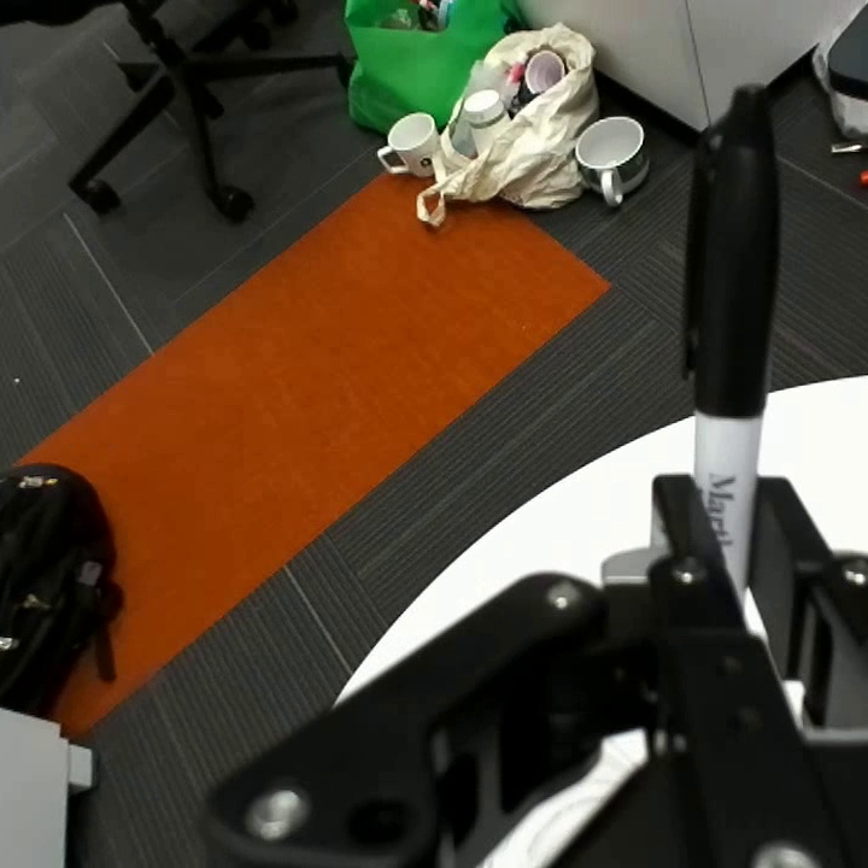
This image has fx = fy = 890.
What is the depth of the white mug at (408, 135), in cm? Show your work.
Actual span ≈ 10.2 cm
Opposite edges: (405, 173), (411, 115)
Apparent span = sqrt((411 - 405)^2 + (173 - 115)^2) = 58 px
Distance from the camera = focal length * actual span / apparent span = 890 * 10.2 / 58 = 156.5 cm
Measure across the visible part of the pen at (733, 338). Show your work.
Actual span ≈ 1.6 cm
Opposite edges: (683, 336), (768, 340)
Apparent span = sqrt((768 - 683)^2 + (340 - 336)^2) = 85 px
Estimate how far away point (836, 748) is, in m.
0.10
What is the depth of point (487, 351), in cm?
141.4
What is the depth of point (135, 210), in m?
1.84
